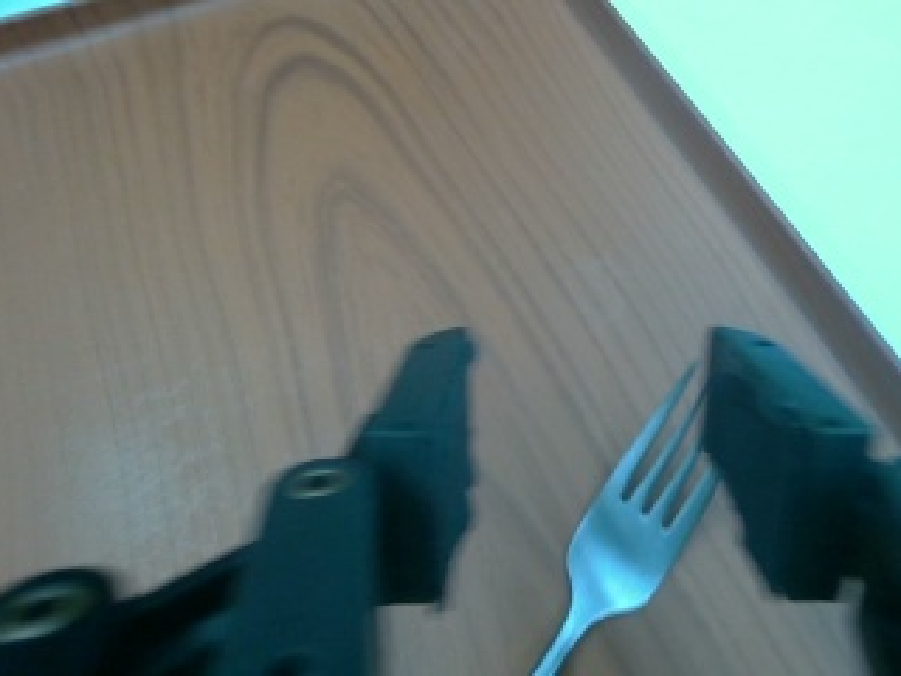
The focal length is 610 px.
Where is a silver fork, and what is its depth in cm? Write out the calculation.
Pixel: (629, 542)
Edge pixels: (593, 506), (678, 557)
Size in pixels = sqrt((678 - 593)^2 + (557 - 506)^2) = 99 px
Actual size ≈ 2.4 cm
Distance = focal length * actual size / size in pixels = 610 * 2.4 / 99 = 14.8 cm
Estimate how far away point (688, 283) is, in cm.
18.7
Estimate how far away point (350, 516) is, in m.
0.06
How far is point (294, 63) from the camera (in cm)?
23.7
